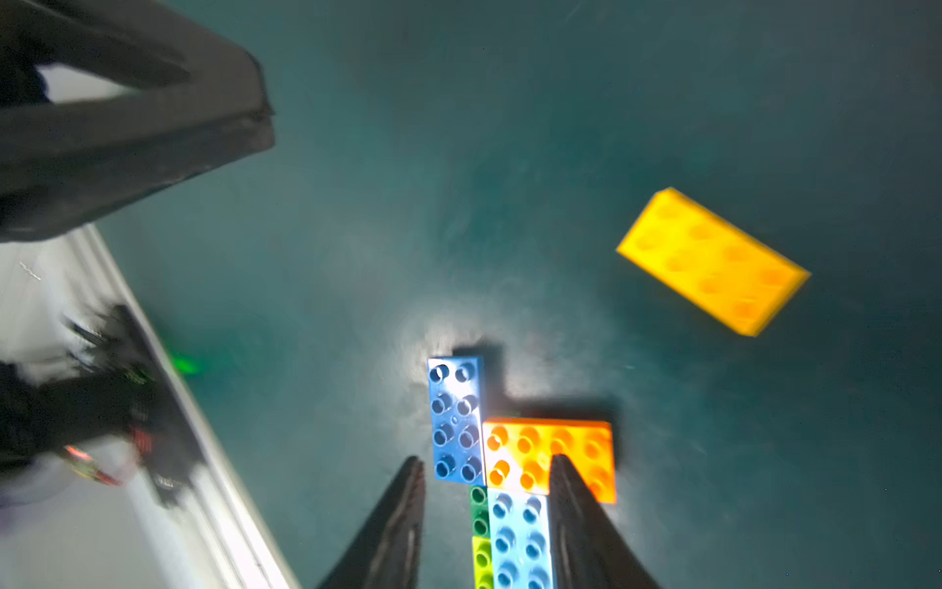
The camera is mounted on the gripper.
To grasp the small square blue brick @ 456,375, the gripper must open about 3.0 cm.
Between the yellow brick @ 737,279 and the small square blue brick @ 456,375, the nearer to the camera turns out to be the yellow brick.
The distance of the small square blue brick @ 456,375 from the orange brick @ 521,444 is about 4.9 cm.
